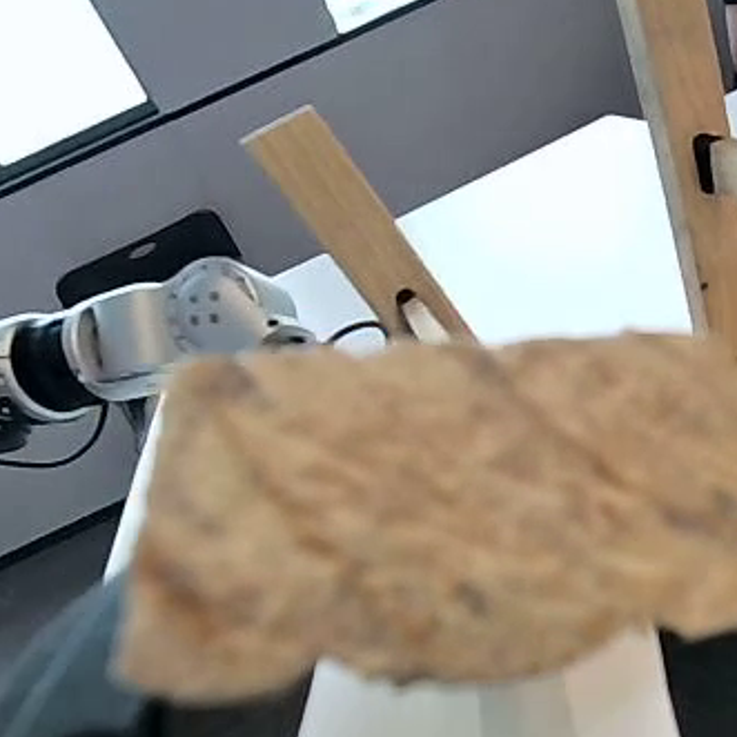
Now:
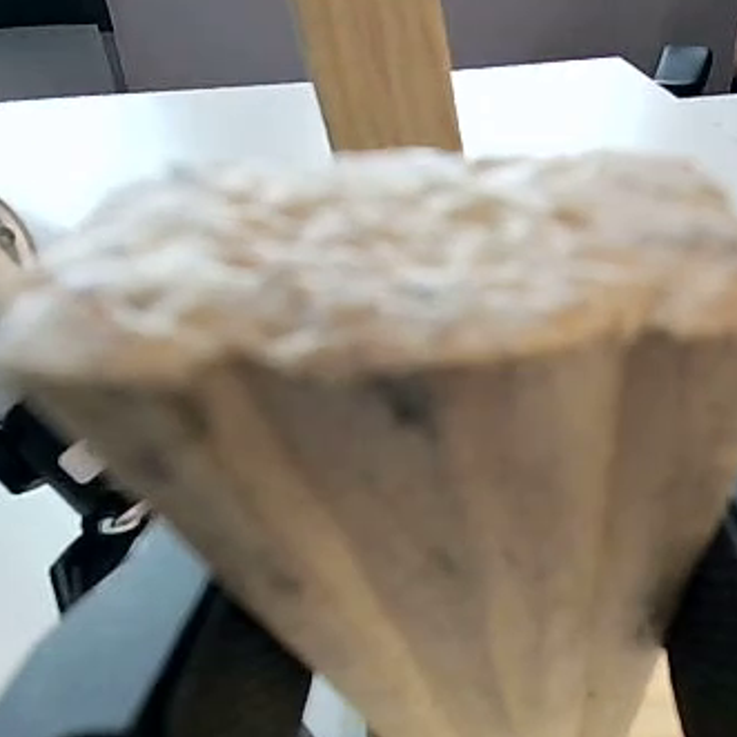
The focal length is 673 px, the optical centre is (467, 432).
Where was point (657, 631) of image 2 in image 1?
on the gripper
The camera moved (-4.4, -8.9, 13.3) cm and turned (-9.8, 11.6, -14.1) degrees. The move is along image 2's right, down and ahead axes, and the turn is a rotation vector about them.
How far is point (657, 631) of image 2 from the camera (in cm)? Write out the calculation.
Same point in image 1: it moves with the camera, so can't triangulate
Estimated depth ≈ 7.7 cm
